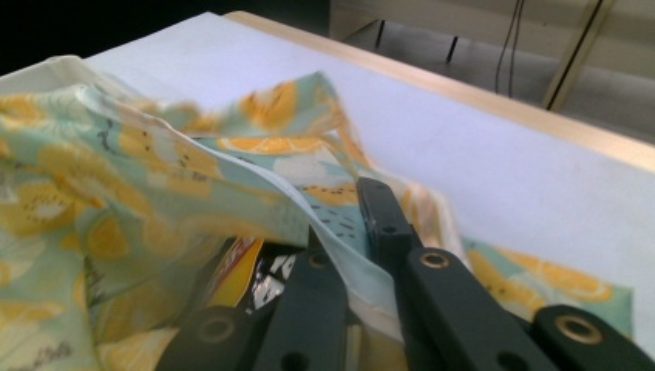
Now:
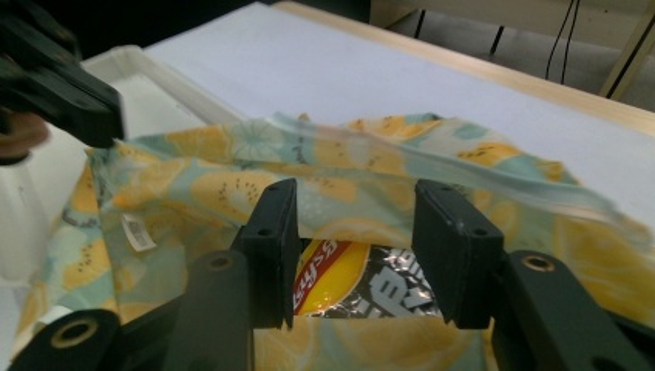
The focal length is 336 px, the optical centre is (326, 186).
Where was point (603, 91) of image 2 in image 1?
[545, 100]
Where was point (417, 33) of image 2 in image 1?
[378, 42]
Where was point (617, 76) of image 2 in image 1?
[556, 85]
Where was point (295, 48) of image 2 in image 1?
[243, 58]
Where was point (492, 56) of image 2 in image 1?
[448, 64]
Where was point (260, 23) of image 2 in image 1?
[209, 33]
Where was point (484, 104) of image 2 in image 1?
[419, 111]
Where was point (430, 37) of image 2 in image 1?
[389, 46]
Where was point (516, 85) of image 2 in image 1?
[452, 93]
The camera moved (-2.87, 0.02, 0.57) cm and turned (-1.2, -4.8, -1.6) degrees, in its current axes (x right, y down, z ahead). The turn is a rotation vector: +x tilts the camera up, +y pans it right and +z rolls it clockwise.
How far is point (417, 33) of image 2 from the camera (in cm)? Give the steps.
Match in image 1: (378, 42)
Lens distortion: small
Without the rotation = (378, 42) rotated by (1.2, 4.8, 1.6) degrees = (412, 33)
Parallax in x = 412 - 417 = -5 px, too small to triangulate
Estimated depth ≈ 183.0 cm
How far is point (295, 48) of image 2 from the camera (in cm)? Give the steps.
Match in image 1: (243, 58)
Lens distortion: small
Without the rotation = (243, 58) rotated by (1.2, 4.8, 1.6) degrees = (275, 50)
Parallax in x = 275 - 295 = -20 px
Pixels from centre = 275 - 326 = -51 px
Depth = (focal length * move right - pixels from centre * move ahead) / parallax = (336 * (-2.87) - (-51) * 0.57) / (-20) = (-964.32 - (-29.07)) / (-20) = -935.25 / (-20) = 46.8 cm
